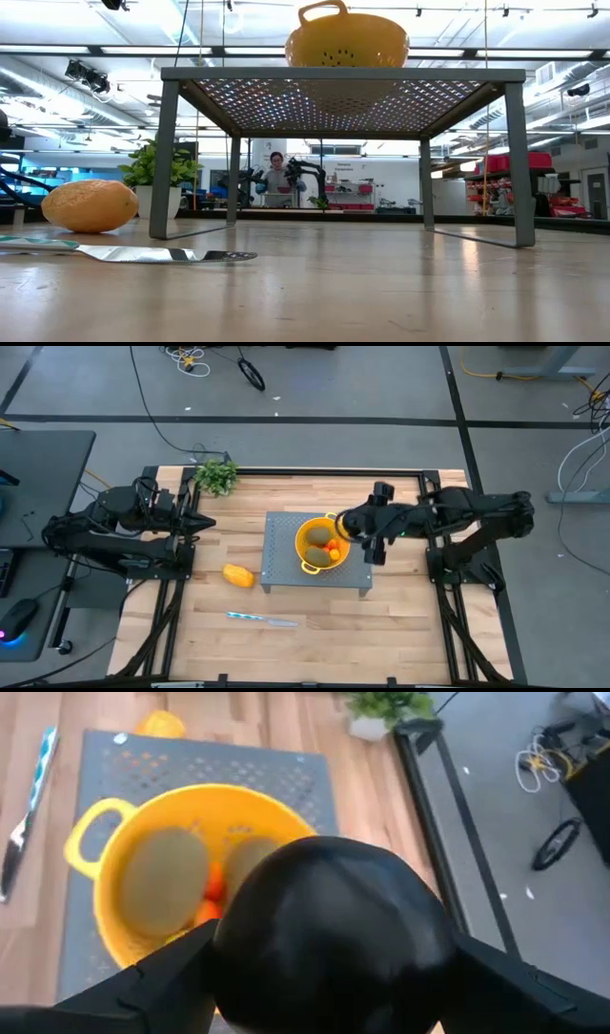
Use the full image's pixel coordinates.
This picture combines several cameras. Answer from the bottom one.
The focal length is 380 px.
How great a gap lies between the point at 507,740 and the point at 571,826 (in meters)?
0.689

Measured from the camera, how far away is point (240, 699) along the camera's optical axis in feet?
1.989

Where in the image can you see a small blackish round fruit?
[330,953]

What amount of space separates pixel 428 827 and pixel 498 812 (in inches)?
63.58

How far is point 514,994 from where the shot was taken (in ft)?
0.221

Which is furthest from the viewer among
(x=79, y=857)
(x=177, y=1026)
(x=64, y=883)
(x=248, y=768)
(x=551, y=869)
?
(x=551, y=869)

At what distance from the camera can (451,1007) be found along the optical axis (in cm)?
8.8

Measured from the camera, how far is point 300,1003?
0.075 metres

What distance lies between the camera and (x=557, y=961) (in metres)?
1.719

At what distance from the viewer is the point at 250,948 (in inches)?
3.09

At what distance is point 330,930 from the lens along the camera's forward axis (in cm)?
7.6

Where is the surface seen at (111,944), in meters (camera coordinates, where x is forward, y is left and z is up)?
(0.201, 0.105, -0.044)

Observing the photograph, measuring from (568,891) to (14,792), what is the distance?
2248 millimetres

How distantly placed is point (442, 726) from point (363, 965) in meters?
0.709

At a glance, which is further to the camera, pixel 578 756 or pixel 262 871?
pixel 578 756

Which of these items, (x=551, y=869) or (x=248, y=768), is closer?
(x=248, y=768)

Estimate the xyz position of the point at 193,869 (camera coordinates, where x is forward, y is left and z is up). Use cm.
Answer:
(24.3, 7.2, -0.5)

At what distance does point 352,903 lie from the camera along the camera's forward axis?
0.077 m
